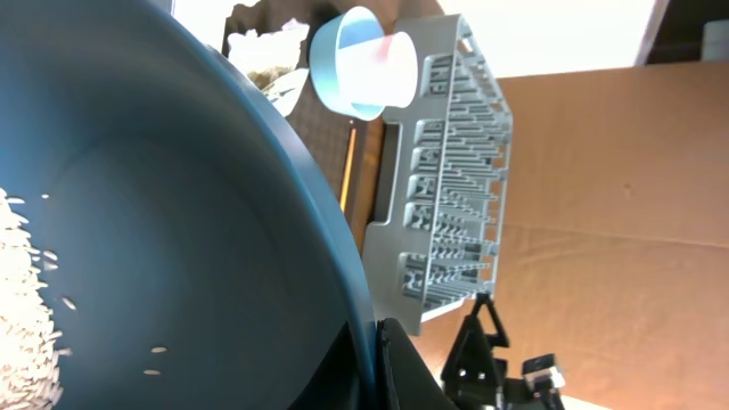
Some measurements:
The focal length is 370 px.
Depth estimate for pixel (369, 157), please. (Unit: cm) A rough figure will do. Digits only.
53
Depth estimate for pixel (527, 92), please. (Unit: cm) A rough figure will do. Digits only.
102
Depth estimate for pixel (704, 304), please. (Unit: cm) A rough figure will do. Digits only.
80
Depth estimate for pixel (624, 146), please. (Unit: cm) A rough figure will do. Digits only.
90
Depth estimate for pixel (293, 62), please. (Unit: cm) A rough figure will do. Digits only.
32
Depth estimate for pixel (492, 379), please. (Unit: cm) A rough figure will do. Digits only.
40
